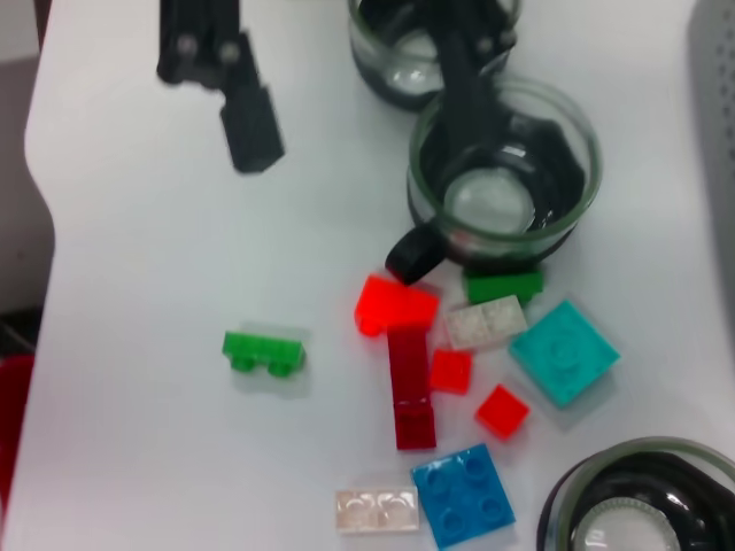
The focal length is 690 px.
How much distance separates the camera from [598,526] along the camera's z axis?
0.862 ft

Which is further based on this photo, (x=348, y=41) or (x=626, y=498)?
(x=348, y=41)

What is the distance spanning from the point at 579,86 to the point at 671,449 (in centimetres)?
17.9

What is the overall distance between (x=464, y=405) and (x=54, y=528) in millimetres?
166

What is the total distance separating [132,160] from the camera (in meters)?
0.325

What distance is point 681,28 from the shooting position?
0.344m

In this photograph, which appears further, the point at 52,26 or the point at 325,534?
the point at 52,26

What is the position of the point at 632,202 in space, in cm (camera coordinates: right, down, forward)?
(11.6, -3.5, 31.5)

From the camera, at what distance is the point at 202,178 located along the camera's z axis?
322 mm

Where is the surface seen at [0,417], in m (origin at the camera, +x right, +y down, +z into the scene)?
(-0.376, 0.138, 0.706)

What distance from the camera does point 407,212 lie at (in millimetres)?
315

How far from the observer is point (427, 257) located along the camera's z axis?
28.6 cm

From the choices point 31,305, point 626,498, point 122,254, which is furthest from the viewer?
point 31,305

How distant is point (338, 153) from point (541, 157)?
0.304ft

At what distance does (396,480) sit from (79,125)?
220mm

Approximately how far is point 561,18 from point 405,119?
9.6cm

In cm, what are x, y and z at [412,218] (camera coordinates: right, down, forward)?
(1.7, -2.8, 31.3)

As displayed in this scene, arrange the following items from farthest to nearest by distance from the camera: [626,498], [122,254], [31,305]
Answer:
[31,305], [122,254], [626,498]

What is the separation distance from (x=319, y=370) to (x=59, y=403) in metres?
0.106

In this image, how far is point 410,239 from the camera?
11.24 inches

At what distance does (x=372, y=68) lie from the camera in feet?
1.052

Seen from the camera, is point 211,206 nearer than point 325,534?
No

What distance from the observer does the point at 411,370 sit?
0.282 metres
